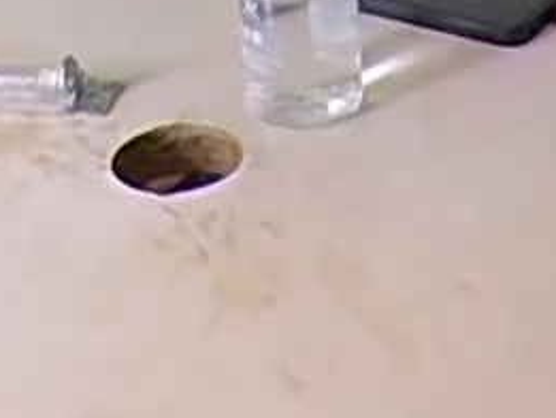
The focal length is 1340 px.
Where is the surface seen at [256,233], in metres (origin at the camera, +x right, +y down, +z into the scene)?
(-0.009, 0.010, 0.553)

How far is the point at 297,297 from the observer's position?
0.515 m

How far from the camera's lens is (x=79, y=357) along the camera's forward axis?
1.635ft

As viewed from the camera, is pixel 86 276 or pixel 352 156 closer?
pixel 86 276

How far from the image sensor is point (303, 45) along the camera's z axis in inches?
24.92

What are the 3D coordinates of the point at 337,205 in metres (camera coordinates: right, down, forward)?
(0.025, -0.001, 0.568)

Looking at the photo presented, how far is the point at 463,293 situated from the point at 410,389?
0.058 meters

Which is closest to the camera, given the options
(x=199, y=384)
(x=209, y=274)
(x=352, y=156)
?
(x=199, y=384)

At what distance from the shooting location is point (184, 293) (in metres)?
0.523

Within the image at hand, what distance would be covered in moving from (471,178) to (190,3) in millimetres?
229

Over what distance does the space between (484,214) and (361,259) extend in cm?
7.0

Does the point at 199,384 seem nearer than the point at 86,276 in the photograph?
Yes

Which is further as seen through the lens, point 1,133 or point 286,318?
point 1,133

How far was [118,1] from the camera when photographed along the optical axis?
757 millimetres

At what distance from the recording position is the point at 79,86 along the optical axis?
646 mm

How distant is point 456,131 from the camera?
61.1 centimetres

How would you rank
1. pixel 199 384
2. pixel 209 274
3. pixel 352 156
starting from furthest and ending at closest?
pixel 352 156 > pixel 209 274 > pixel 199 384

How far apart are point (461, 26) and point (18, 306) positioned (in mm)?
280

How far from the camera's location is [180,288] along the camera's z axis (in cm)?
52.5

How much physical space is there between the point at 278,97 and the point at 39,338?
172mm

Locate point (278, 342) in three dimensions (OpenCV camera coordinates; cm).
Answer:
(0.0, 4.8, 49.5)

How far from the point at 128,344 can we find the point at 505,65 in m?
0.251

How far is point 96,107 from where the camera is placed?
645 mm
